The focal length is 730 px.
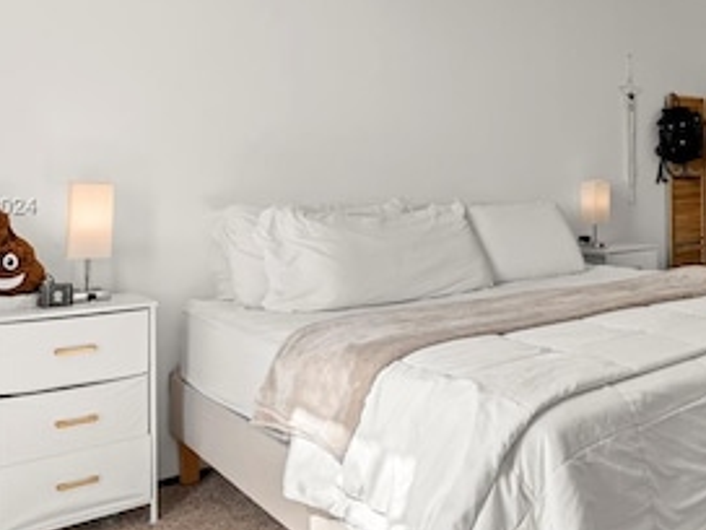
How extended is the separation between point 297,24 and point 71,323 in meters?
1.59

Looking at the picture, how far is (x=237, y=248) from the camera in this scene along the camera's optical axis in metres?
3.03

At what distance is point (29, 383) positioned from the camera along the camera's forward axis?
2598mm

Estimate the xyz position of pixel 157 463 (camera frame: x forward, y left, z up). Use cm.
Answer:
(297, 66, -70)

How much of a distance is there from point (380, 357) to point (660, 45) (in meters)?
3.94

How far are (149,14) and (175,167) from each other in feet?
1.97

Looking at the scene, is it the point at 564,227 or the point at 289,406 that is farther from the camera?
the point at 564,227

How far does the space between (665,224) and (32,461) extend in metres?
3.98

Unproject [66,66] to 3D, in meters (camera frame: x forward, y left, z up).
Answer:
(2.95, 0.99, 0.73)

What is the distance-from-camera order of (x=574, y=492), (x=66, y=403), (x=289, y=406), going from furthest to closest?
(x=66, y=403) → (x=289, y=406) → (x=574, y=492)

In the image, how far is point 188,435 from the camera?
303 cm

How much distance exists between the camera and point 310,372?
6.87 ft

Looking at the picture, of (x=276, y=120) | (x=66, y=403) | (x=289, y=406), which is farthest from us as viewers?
(x=276, y=120)

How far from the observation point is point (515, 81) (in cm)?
408

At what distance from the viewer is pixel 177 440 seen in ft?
10.5

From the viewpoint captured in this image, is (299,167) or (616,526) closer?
(616,526)

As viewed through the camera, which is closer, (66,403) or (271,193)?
(66,403)

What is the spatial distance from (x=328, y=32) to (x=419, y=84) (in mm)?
544

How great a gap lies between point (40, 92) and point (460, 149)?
1922mm

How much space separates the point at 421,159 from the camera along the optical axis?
12.4 ft

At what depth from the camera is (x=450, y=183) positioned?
3.88m

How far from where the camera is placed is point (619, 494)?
1.38m

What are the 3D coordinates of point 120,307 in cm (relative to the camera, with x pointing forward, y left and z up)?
(269, 72, -13)
